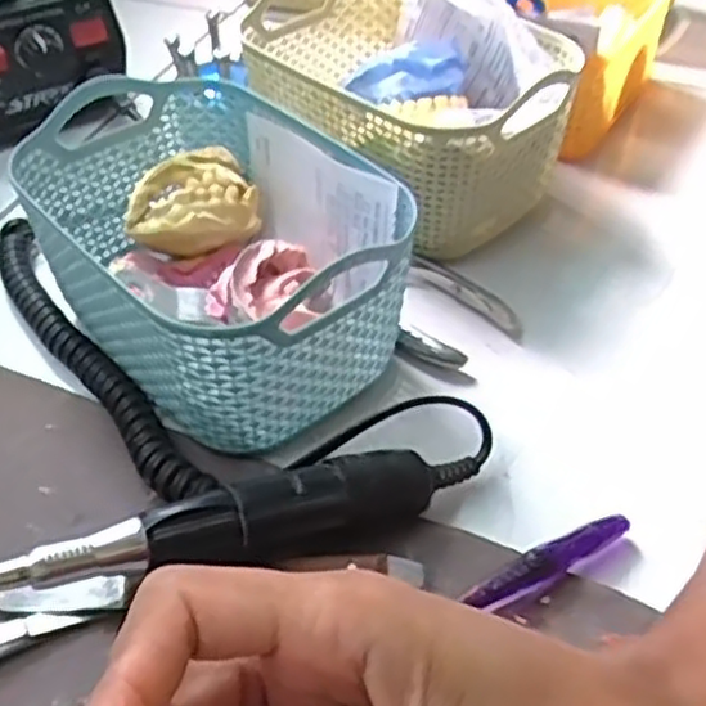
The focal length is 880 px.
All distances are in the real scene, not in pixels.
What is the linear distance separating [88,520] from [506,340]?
0.656ft

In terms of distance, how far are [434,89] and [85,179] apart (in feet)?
0.588

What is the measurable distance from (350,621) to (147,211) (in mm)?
246

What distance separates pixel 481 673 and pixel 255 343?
148 millimetres

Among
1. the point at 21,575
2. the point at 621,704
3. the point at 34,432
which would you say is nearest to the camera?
the point at 621,704

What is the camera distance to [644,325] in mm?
417

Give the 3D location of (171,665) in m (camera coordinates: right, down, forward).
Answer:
(-0.036, 0.063, 0.177)

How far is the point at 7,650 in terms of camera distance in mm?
293

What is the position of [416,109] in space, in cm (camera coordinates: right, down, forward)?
(3.2, -12.2, 44.2)

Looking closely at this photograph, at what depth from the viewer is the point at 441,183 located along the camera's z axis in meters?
0.403

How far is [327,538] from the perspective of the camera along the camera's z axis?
312 millimetres

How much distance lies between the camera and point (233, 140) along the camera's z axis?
1.407ft

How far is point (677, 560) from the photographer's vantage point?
1.098ft

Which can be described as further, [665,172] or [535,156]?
[665,172]

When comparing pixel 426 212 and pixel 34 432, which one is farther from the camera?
pixel 426 212

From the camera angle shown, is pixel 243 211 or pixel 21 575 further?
pixel 243 211

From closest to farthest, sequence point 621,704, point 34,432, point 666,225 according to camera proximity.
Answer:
1. point 621,704
2. point 34,432
3. point 666,225

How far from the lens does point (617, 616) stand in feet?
1.021

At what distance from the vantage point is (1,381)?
1.263 ft

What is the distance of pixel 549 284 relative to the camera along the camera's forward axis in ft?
1.442

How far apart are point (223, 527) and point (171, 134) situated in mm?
217

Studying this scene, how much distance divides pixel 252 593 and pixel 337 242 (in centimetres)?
23.1

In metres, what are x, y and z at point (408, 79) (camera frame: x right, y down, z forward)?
(0.028, -0.138, 0.441)
